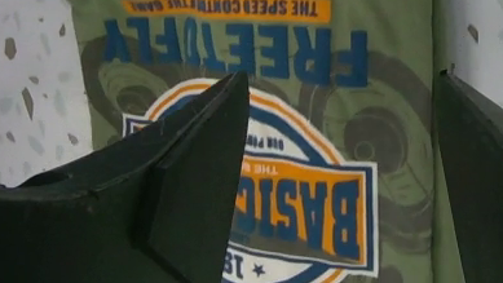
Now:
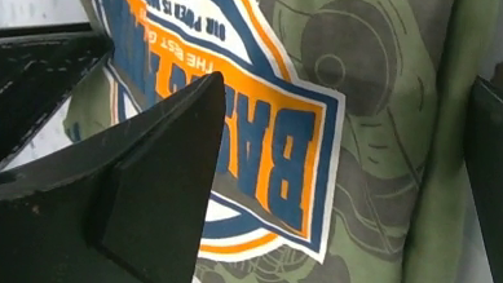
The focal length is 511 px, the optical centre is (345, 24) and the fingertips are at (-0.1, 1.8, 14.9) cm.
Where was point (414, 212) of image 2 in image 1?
[432, 219]
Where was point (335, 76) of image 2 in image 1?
[368, 153]
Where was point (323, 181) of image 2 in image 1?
[370, 221]
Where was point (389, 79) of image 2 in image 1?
[404, 147]
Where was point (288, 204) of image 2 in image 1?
[348, 245]
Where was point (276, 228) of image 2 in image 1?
[340, 264]
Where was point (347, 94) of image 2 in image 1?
[378, 162]
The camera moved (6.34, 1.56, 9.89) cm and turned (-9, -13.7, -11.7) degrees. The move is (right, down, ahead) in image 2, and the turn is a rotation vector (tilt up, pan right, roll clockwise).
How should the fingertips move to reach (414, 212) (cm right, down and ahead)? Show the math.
Same point in image 1: (432, 219)
Lens distortion: small
With the camera's turn undone = (432, 219) rotated by (9, 13.7, 11.7) degrees = (522, 167)
Parallax in x = 522 − 414 = 108 px
Pixels from centre = 522 − 345 = 177 px
Depth = (focal length × move right − pixels from centre × move ahead) ÷ parallax = (511 × 6.34 − 177 × 9.89) ÷ 108 = (3239.74 − 1750.53) ÷ 108 = 1489.21 ÷ 108 = 13.8 cm
Right of the camera = (x − centre x) × depth ÷ focal length = (414 − 345) × 13.8 ÷ 511 = 1.9 cm
Down from the camera = (y − centre y) × depth ÷ focal length = (212 − 24) × 13.8 ÷ 511 = 5.1 cm
Offset = (right, down, depth) − fingertips = (1.9, 5.1, 13.8) − (-0.1, 1.8, 14.9) = (2.0, 3.3, -1.1) cm
Between the fingers? maybe
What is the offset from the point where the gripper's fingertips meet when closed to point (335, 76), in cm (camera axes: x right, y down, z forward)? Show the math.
Same point in image 1: (368, 153)
Lens distortion: small
With the camera's turn undone = (368, 153) rotated by (9, 13.7, 11.7) degrees = (472, 88)
Parallax in x = 472 − 335 = 137 px
Pixels from centre = 472 − 345 = 127 px
Depth = (focal length × move right − pixels from centre × move ahead) ÷ parallax = (511 × 6.34 − 127 × 9.89) ÷ 137 = (3239.74 − 1256.03) ÷ 137 = 1983.71 ÷ 137 = 14.5 cm
Right of the camera = (x − centre x) × depth ÷ focal length = (335 − 345) × 14.5 ÷ 511 = -0.3 cm
Down from the camera = (y − centre y) × depth ÷ focal length = (76 − 24) × 14.5 ÷ 511 = 1.5 cm
Offset = (right, down, depth) − fingertips = (-0.3, 1.5, 14.5) − (-0.1, 1.8, 14.9) = (-0.2, -0.3, -0.4) cm
Between the fingers? yes
